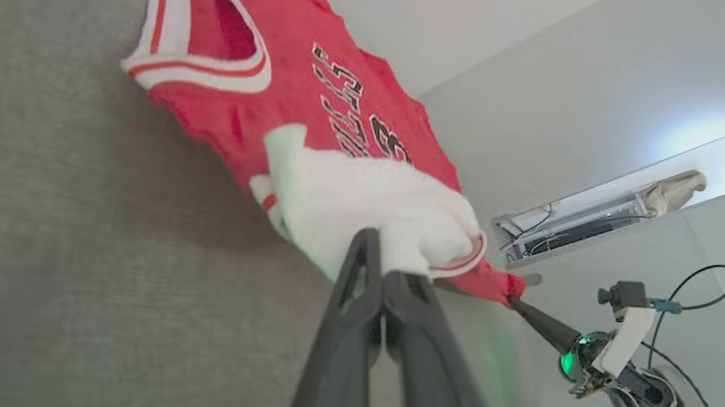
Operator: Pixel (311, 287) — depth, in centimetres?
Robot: approx. 24.6 centimetres
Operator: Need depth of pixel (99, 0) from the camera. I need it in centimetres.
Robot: approx. 20.2 centimetres
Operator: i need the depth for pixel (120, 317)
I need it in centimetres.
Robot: approx. 15.8 centimetres
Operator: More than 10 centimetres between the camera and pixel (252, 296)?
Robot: yes
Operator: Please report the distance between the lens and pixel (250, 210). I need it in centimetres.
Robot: approx. 22.8 centimetres
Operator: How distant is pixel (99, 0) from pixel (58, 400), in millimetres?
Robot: approx. 180 millimetres
